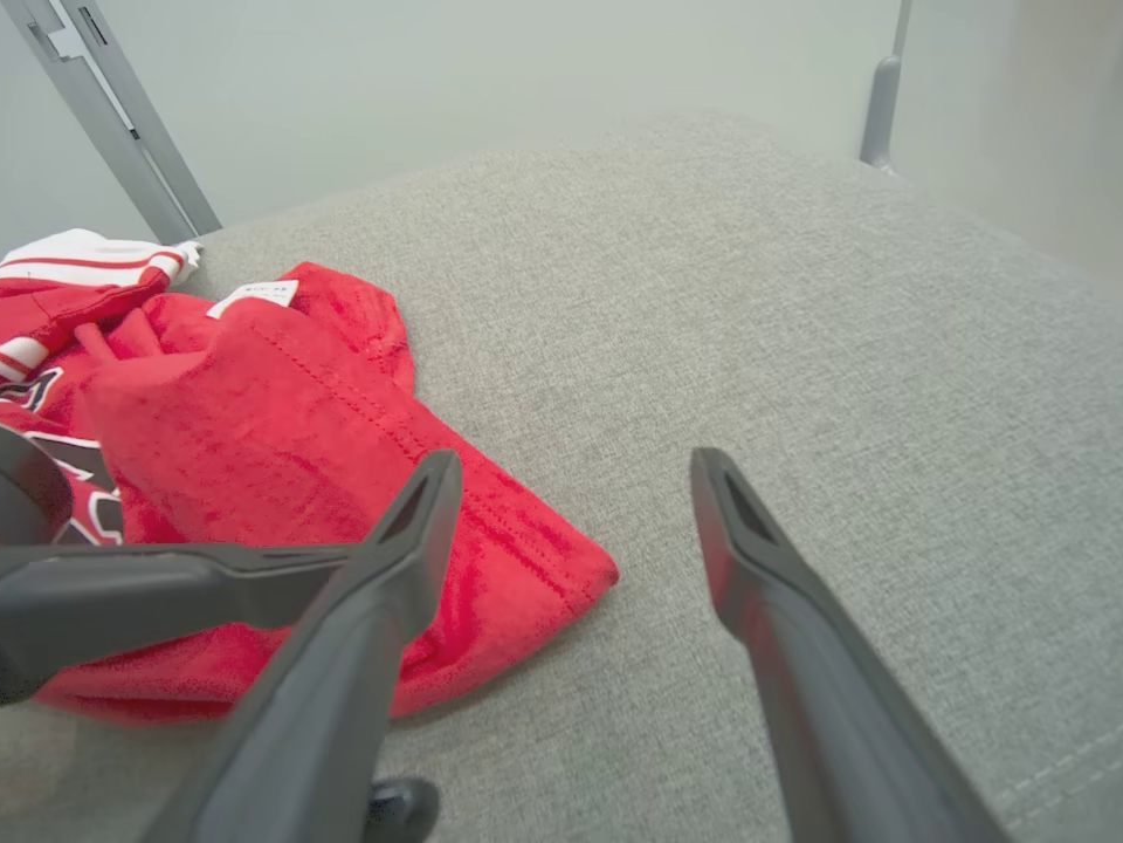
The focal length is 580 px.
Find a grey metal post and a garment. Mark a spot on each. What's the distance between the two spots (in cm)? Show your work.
Grey metal post: at (108, 116), depth ≈ 60.0 cm
Garment: at (295, 446), depth ≈ 15.0 cm
Difference in the image plane ≈ 52.9 cm
Depth difference = 60.0 − 15.0 = 45.0 cm
Distance = √(difference in the image plane² + depth difference²) = √(52.9² + 45.0²) = 69.5 cm
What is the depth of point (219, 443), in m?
0.146
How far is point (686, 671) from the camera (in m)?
0.153
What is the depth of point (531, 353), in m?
0.238
